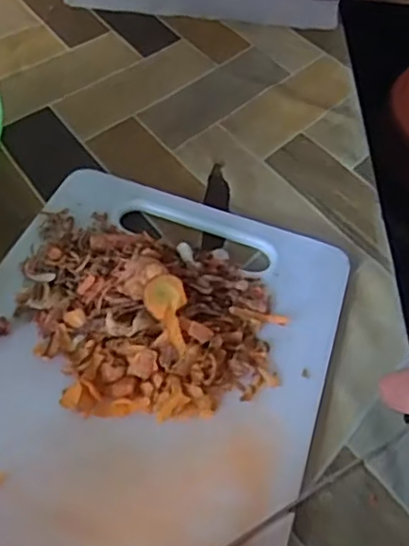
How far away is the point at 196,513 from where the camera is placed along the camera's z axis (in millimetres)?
320

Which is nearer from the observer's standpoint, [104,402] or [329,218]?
[104,402]

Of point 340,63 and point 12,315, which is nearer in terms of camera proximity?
point 12,315

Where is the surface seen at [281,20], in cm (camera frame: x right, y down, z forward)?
(7.7, -25.5, 62.4)

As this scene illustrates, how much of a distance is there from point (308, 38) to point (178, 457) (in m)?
0.444

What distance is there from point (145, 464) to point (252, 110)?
1.031 feet

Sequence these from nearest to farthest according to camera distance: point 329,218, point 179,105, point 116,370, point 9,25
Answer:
1. point 116,370
2. point 329,218
3. point 179,105
4. point 9,25

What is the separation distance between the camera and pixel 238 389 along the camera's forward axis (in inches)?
14.00

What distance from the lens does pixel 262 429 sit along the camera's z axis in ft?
1.143

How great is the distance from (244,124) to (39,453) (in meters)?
0.310

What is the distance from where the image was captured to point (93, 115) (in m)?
0.510

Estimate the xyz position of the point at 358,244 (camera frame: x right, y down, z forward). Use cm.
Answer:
(10.4, -2.1, 44.5)

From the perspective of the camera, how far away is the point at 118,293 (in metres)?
0.371

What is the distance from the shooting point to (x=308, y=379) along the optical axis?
1.205 feet

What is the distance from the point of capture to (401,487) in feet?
1.131

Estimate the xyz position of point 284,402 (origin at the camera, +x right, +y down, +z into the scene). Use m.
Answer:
(0.042, 0.066, 0.358)

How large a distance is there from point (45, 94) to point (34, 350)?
26.3cm

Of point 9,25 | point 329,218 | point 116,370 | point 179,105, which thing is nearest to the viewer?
point 116,370

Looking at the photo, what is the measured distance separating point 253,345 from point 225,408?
0.042 m

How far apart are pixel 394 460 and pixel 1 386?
0.204m

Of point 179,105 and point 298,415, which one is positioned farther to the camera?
point 179,105

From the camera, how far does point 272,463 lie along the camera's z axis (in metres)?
0.340

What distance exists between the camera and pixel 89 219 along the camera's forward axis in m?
0.424
